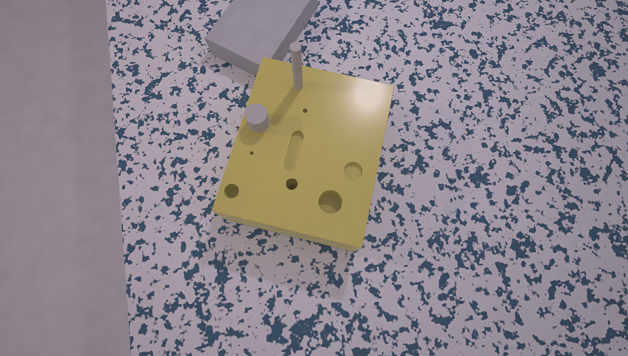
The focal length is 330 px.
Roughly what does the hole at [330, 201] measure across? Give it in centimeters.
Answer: 2.5
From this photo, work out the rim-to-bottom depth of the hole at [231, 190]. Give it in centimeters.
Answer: 1.5
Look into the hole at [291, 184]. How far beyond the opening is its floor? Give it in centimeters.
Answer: 2.5
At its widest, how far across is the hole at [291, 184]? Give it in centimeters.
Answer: 1.3
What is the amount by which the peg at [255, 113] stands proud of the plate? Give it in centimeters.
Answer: 2.2
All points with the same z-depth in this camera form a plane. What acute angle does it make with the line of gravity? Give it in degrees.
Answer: 74
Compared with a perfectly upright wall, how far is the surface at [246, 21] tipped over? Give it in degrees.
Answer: 90
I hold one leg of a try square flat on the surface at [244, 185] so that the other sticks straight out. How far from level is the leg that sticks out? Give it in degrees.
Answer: 90
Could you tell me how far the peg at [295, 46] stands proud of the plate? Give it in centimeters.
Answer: 7.0
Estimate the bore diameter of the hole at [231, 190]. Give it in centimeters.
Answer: 1.6
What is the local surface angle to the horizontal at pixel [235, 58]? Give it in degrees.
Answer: 90
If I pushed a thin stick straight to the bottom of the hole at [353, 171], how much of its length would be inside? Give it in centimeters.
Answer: 0.5
